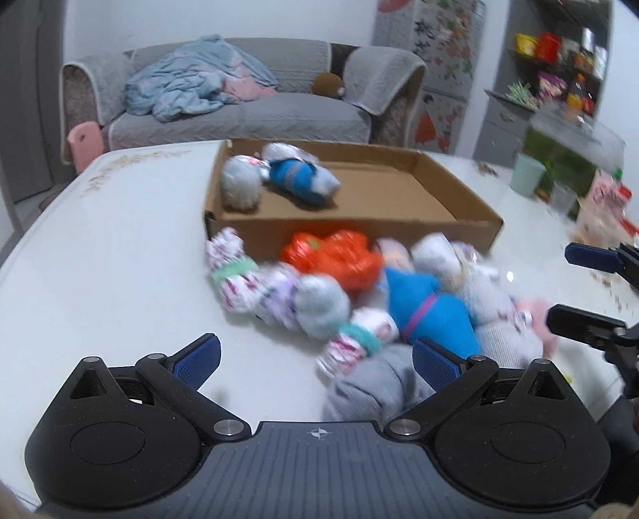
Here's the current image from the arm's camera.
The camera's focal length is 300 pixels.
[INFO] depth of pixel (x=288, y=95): 55.0 inches
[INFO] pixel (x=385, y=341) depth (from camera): 7.4 inches
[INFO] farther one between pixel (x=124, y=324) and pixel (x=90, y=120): pixel (x=90, y=120)
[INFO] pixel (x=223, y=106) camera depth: 44.8 inches
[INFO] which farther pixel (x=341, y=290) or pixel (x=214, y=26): pixel (x=214, y=26)
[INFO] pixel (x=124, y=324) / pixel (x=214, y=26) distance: 72.9 inches
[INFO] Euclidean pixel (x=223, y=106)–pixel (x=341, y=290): 50.2 inches
